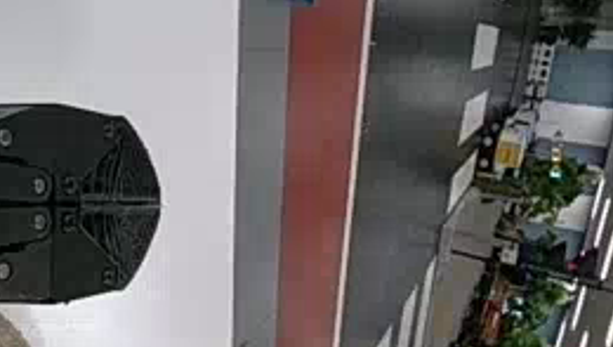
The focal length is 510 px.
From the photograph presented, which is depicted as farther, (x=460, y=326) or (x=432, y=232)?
(x=460, y=326)

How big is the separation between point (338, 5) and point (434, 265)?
498.9cm

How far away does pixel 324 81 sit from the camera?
2503 mm

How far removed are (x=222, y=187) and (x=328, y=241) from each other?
2598mm

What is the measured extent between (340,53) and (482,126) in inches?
252.19

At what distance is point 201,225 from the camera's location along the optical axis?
40.4cm

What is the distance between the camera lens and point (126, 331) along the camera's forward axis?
13.79 inches

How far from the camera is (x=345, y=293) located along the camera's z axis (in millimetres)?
3461

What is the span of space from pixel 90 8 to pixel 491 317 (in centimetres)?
1214.8

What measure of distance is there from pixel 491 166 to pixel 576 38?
6.90 meters

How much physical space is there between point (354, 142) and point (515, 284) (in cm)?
1156.2

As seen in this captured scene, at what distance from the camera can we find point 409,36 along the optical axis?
3661mm

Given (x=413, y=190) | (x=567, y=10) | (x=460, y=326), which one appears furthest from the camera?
(x=567, y=10)

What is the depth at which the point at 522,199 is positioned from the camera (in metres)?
8.31

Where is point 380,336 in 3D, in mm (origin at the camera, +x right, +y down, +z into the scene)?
(694, 1516, 4651)

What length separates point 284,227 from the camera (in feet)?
7.86

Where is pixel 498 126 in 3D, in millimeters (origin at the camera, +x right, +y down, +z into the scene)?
(3596, -881, 9435)

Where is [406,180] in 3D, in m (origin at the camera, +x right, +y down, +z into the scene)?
(0.881, 0.064, 4.448)

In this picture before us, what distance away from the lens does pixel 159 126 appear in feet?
1.13

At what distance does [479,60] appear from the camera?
6.83 metres

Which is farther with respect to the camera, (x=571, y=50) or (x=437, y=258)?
(x=571, y=50)

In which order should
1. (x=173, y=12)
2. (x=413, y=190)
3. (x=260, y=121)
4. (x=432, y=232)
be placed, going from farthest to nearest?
(x=432, y=232) > (x=413, y=190) > (x=260, y=121) > (x=173, y=12)

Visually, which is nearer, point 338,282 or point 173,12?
point 173,12
